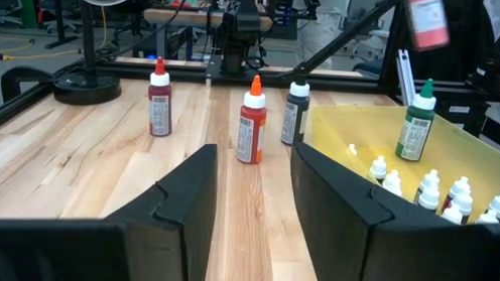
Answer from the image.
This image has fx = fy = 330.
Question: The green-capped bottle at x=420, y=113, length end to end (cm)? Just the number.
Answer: 12.1

